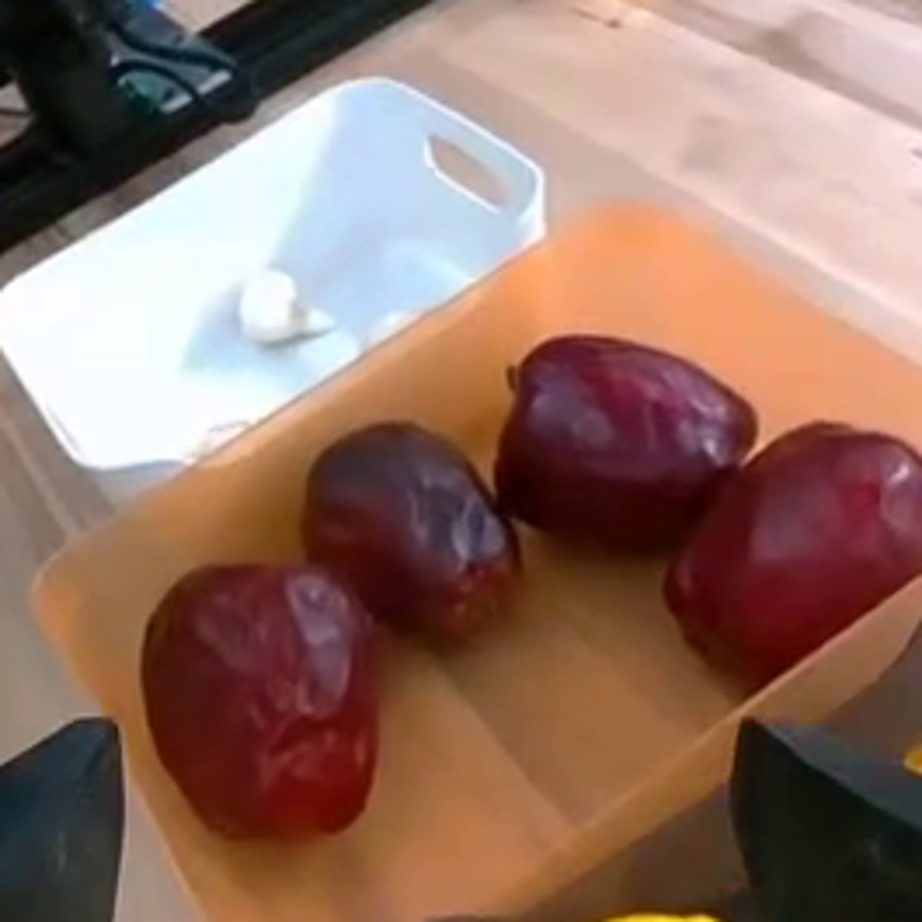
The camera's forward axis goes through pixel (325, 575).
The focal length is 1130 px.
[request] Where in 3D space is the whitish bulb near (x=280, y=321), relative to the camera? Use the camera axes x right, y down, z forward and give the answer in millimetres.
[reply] (-31, -109, 488)
